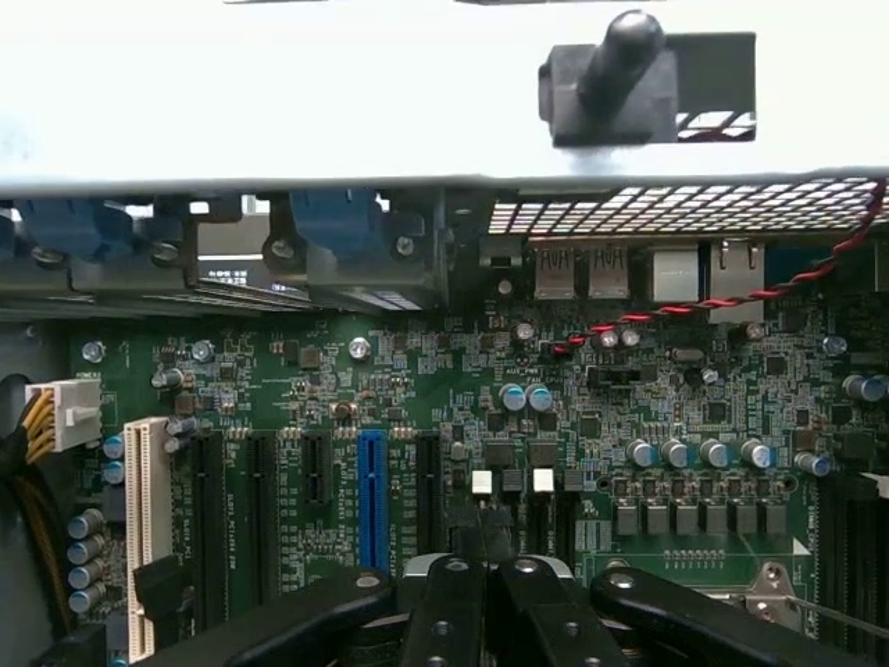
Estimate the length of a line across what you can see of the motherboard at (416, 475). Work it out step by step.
True size ≈ 28.9 cm
Opposite edges: (79, 492), (871, 453)
Apparent size = √((871 - 79)² + (492 - 453)²) = 793 px
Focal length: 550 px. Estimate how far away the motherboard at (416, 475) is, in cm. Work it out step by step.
Depth = focal length × true size / apparent size = 550 × 28.9 / 793 = 20.0 cm
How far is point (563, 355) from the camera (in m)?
0.181
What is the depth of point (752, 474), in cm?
19.6
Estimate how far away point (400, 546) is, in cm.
20.1
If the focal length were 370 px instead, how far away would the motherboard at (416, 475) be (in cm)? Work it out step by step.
Depth = focal length × true size / apparent size = 370 × 28.9 / 793 = 13.5 cm
